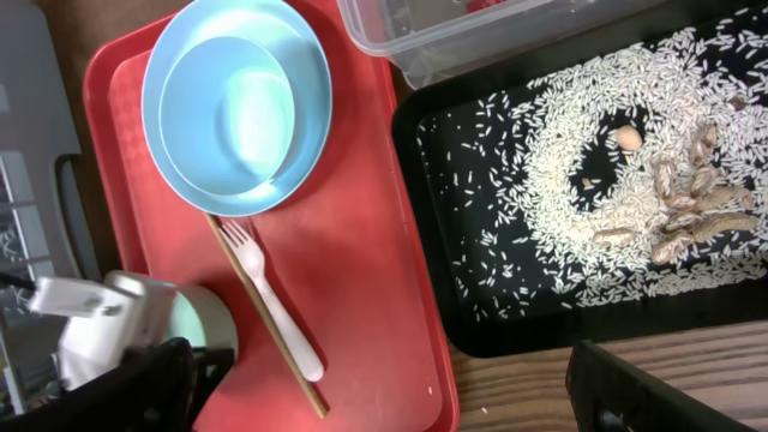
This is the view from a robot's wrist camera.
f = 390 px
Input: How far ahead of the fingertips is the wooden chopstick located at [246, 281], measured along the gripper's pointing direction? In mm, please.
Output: Roughly 222 millimetres ahead of the tips.
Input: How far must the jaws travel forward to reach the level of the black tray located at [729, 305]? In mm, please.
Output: Looks like 124 millimetres.
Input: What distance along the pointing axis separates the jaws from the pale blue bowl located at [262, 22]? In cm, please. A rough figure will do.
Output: 28 centimetres forward.
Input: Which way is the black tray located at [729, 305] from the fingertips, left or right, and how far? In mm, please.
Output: Should be 215 millimetres to the right.
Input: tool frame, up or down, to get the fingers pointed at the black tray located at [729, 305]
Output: In the gripper's frame, pointing straight at the black tray located at [729, 305] requires the gripper to move down.
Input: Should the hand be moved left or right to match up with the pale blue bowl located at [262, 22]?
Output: Left, no doubt.
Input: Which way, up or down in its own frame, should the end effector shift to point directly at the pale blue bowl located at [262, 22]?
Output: In the gripper's frame, pointing straight at the pale blue bowl located at [262, 22] requires the gripper to move up.
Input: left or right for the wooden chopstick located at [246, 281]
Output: Pretty sure it's left.
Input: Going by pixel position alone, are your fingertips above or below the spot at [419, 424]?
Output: The fingertips appear above the spot at [419, 424] in the photo.
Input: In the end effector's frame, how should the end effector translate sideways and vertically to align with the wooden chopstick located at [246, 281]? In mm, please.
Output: It's 122 millimetres to the left and 129 millimetres down in the gripper's frame.
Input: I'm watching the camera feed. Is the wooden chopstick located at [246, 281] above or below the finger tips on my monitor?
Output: The wooden chopstick located at [246, 281] appears above the finger tips in the camera image.
